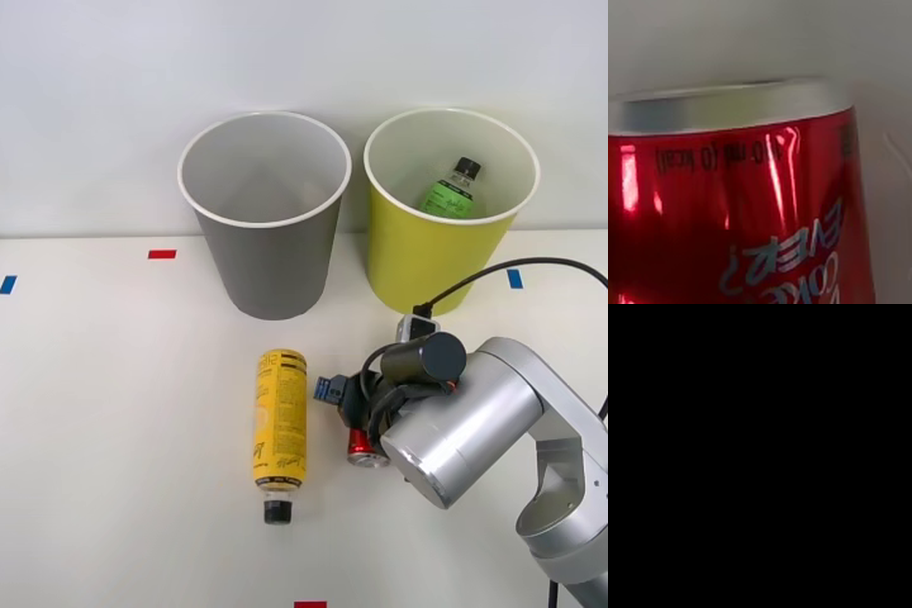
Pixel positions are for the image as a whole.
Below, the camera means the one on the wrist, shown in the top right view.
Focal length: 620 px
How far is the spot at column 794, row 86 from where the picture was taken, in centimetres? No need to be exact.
13 cm
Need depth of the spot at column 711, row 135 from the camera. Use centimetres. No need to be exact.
10 cm
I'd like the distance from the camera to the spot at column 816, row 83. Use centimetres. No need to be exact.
14 cm
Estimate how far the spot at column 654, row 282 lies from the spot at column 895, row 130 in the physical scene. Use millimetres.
67 mm
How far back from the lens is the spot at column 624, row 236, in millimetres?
109 mm
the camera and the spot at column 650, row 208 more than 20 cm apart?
No
